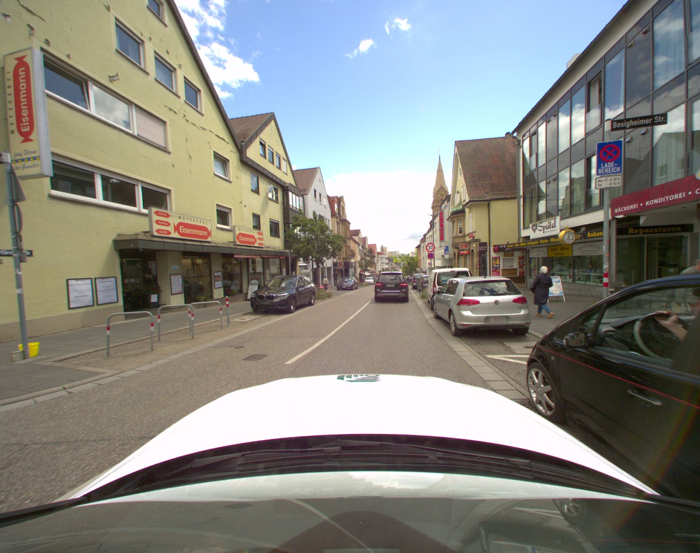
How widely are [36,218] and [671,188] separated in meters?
18.3

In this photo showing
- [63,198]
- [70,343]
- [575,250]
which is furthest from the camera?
[575,250]

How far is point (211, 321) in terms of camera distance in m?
9.46

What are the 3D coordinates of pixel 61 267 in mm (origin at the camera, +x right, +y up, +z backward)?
(-8462, 207, -7555)

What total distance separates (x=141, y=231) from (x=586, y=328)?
42.3ft

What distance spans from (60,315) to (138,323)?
1777 millimetres

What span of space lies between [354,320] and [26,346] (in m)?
7.98

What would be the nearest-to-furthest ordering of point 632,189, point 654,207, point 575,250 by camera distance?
1. point 654,207
2. point 632,189
3. point 575,250

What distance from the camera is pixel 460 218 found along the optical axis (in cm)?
2543

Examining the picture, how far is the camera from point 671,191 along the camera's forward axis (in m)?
7.96

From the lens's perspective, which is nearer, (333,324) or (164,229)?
(333,324)

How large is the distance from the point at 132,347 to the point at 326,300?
39.5ft

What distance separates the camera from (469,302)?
5.98 meters

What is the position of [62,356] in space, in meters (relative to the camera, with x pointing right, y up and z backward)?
(-5.95, -1.64, -5.34)

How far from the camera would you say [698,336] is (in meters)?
1.38

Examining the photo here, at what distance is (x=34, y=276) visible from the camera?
7.02 m

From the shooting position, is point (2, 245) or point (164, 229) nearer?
point (2, 245)

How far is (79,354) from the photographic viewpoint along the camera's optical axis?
559cm

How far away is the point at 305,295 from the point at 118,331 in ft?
23.9

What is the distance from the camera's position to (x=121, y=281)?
9.19m

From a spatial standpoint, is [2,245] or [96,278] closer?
[2,245]

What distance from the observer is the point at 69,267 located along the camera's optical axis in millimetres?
7751

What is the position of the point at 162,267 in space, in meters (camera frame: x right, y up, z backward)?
(-8.14, 0.29, -11.09)
